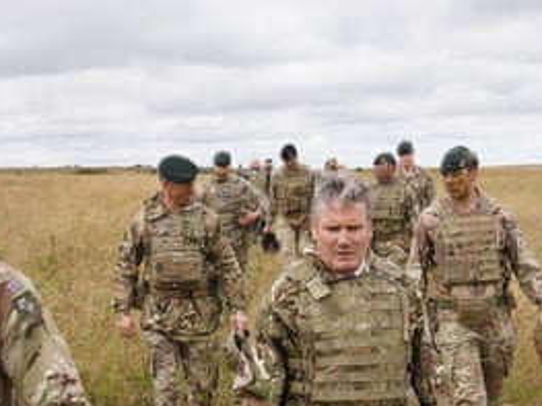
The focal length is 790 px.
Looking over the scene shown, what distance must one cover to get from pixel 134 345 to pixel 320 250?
4.61 m

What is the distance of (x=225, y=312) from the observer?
7.04 metres

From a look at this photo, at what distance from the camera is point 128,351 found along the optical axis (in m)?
7.27

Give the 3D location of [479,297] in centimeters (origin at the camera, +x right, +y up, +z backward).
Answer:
(144, -66, -546)

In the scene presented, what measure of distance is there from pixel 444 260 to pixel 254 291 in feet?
16.9

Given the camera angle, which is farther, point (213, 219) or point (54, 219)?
point (54, 219)

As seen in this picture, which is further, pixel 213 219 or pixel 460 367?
pixel 213 219

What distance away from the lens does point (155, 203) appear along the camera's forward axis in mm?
6346

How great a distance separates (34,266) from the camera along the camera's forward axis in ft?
35.7

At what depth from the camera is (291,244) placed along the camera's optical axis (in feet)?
39.6

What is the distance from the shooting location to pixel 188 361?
6.24 metres

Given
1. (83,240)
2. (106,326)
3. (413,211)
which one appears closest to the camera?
(106,326)

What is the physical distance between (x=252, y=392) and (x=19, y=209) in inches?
649

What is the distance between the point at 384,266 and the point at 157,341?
3.26 metres

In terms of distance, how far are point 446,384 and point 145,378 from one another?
4.13 metres

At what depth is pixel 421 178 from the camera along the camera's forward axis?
11.0 metres

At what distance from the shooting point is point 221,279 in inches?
246

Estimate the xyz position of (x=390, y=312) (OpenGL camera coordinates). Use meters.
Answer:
(0.47, -0.43, -3.10)

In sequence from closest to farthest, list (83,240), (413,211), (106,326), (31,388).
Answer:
(31,388)
(106,326)
(413,211)
(83,240)

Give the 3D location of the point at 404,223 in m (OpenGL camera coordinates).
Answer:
(1.63, -0.25, -9.58)

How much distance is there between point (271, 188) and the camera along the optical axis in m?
12.3

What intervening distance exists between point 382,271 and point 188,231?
10.3 feet

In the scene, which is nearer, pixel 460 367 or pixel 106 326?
pixel 460 367
